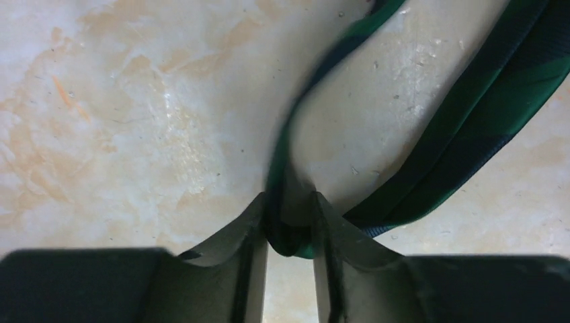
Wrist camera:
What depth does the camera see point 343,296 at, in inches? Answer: 2.4
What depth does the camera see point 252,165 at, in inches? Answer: 5.8
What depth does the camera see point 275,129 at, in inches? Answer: 5.5
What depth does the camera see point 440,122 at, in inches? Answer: 5.3
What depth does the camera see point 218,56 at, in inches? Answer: 5.0
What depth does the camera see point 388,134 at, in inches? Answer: 5.5
